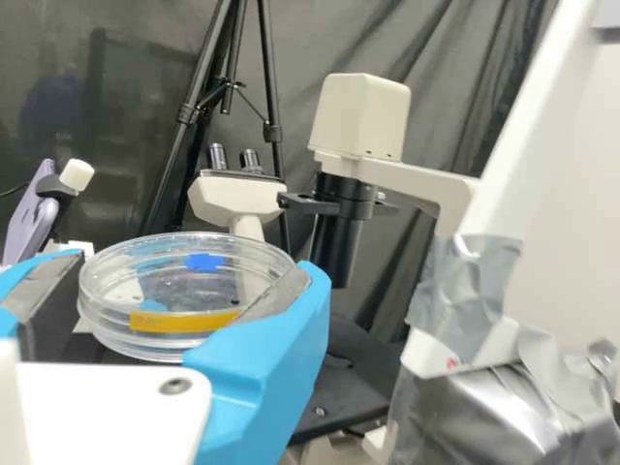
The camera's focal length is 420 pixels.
Depth of the black stage at <353, 379> from the viewer? Answer in m.
0.410 metres
Depth reading at the microscope at <360, 116>? Answer in m.
0.386 metres
Estimate the camera's range to the spot at <337, 282>. Answer in m.
0.429 metres
how much behind the spot at <504, 154> is the spot at <376, 378>
Answer in m.
0.170 metres
Camera-to-spot at <178, 84> range? Answer in m.
0.888 metres
I want to know how far the black stage at <353, 379> is from the microscope at <360, 116>. Answer in m.
0.250 metres
How far off is the spot at <514, 420> from whoever took this picture? Answer in m.
0.237 metres
